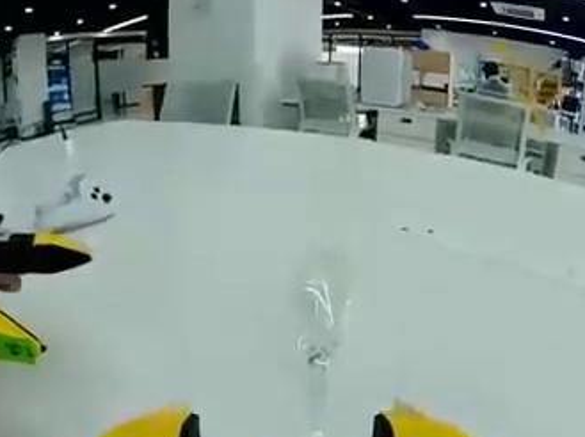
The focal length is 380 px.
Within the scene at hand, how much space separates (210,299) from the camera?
34.2 cm

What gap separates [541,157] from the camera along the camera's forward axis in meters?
2.088

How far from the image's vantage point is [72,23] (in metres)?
4.581

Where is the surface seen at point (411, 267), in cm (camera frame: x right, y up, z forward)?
(13.6, -5.5, 41.1)

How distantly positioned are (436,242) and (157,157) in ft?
2.318

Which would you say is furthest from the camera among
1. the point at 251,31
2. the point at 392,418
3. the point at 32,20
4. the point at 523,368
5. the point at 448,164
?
the point at 32,20

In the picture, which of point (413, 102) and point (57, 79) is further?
point (57, 79)

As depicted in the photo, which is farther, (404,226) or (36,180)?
(36,180)

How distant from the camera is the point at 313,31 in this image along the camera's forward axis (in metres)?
3.061

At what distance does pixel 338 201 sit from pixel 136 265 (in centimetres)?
34.4

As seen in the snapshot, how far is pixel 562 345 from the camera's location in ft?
0.892

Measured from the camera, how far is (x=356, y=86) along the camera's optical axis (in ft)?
8.510

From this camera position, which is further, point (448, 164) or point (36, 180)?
point (448, 164)

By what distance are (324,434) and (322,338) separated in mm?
97

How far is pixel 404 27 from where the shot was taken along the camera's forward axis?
5.157m

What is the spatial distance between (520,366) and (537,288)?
6.06 inches

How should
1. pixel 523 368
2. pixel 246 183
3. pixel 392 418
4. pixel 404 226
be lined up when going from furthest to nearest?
pixel 246 183, pixel 404 226, pixel 523 368, pixel 392 418

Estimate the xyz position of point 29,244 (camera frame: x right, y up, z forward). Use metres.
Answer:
(-0.206, -0.018, 0.242)

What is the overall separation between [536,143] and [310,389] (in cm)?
249.6

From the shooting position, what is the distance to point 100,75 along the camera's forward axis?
16.018 ft

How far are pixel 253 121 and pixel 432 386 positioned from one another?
274.6cm

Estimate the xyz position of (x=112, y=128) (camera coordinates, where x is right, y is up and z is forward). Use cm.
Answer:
(-77.2, 39.6, 146.1)

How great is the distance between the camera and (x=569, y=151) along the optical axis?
181.1 cm
